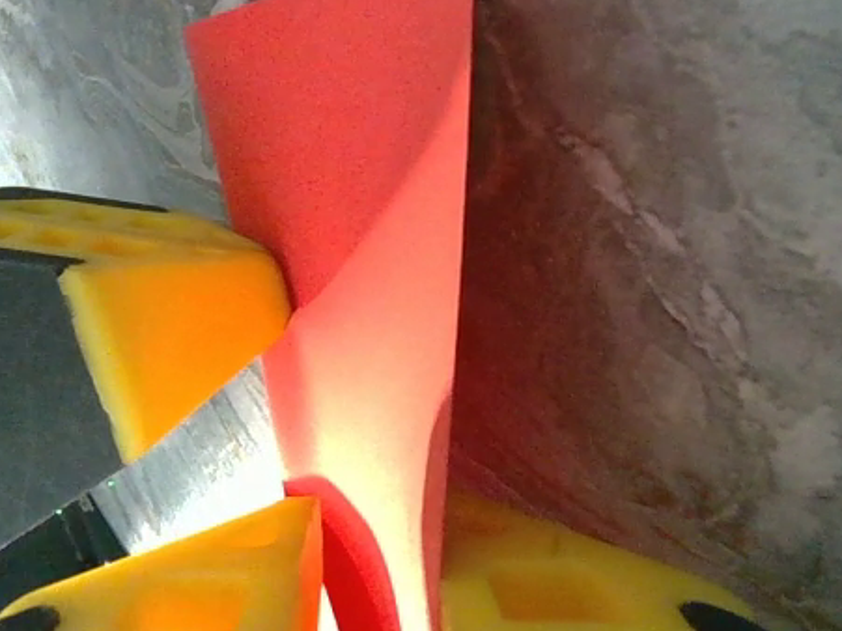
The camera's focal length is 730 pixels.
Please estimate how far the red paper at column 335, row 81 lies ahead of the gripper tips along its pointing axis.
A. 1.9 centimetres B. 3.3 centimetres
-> B.
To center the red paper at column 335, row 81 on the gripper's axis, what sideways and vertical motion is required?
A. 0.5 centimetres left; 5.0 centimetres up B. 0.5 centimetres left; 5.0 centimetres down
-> A.
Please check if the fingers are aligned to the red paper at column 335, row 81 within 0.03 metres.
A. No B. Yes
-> A.
